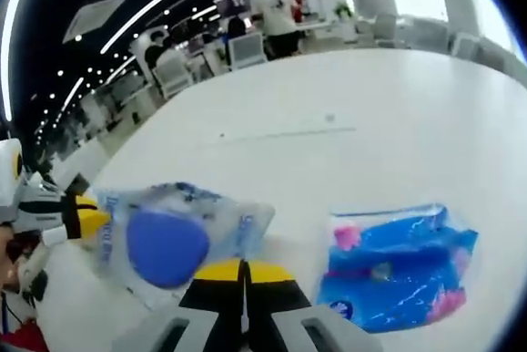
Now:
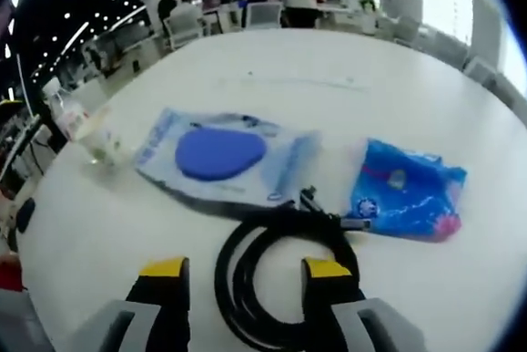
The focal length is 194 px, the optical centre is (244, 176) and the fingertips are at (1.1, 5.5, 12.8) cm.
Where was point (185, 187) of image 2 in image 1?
[148, 295]
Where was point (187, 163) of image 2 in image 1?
[141, 263]
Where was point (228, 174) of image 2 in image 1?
[180, 280]
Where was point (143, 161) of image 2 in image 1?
[107, 257]
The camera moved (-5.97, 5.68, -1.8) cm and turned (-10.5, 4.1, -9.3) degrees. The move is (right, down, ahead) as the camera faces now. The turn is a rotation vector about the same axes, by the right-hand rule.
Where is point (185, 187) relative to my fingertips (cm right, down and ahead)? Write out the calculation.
Match in image 1: (148, 295)
Lens distortion: too large to triangulate
Depth ≈ 17.7 cm
Right of the camera ≈ -5.6 cm
Down from the camera ≈ 1.1 cm
From the fingertips = (right, down, depth) − fingertips = (-5.6, 1.1, 17.7) − (1.1, 5.5, 12.8) = (-6.7, -4.4, 4.9) cm
If I closed now, would that point be between the fingertips? no
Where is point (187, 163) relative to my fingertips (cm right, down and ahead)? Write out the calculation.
Match in image 1: (141, 263)
Lens distortion: too large to triangulate
Depth ≈ 20.1 cm
Right of the camera = (x − centre x) × depth ÷ focal length = (187 − 244) × 20.1 ÷ 194 = -5.9 cm
Down from the camera = (y − centre y) × depth ÷ focal length = (163 − 176) × 20.1 ÷ 194 = -1.3 cm
From the fingertips = (right, down, depth) − fingertips = (-5.9, -1.3, 20.1) − (1.1, 5.5, 12.8) = (-7.0, -6.8, 7.3) cm
If I closed now, would that point be between the fingertips? no
